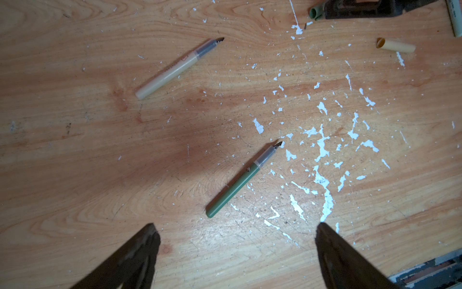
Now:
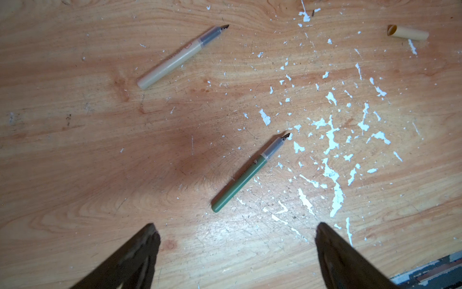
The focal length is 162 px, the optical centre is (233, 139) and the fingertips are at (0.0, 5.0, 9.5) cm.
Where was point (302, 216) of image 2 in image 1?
[294, 221]
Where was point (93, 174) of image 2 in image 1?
[91, 180]
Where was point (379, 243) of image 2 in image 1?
[367, 247]
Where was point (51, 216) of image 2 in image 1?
[50, 221]
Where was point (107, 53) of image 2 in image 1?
[107, 64]
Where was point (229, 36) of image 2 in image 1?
[224, 48]
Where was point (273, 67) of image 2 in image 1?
[267, 77]
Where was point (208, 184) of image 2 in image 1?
[203, 190]
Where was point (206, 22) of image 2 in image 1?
[202, 35]
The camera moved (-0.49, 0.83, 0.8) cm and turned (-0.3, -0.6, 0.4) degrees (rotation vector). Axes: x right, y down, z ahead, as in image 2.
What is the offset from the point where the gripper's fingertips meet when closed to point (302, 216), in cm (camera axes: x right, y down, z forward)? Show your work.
Same point in image 1: (294, 221)
Lens distortion: small
With the camera's turn undone = (294, 221) rotated by (0.3, 0.6, -0.4) degrees = (296, 220)
Shift in x = 296 - 302 = -6 px, too small to triangulate
Estimated depth: about 20.3 cm
Right of the camera: about 8.7 cm
Down from the camera: about 9.0 cm
From the fingertips = (right, down, depth) - fingertips = (8.7, 9.0, 20.3) - (0.0, 5.0, 9.5) = (8.7, 4.0, 10.8) cm
Between the fingers? no
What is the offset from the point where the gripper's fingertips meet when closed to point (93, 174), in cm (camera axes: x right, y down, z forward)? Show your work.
Same point in image 1: (91, 180)
Lens distortion: small
With the camera's turn undone = (91, 180) rotated by (0.3, 0.6, -0.4) degrees = (94, 180)
Shift in y = 180 - 174 = 6 px, too small to triangulate
Estimated depth: about 16.8 cm
Right of the camera: about -14.6 cm
Down from the camera: about 3.3 cm
From the fingertips = (right, down, depth) - fingertips = (-14.6, 3.3, 16.8) - (0.0, 5.0, 9.5) = (-14.6, -1.7, 7.3) cm
Between the fingers? no
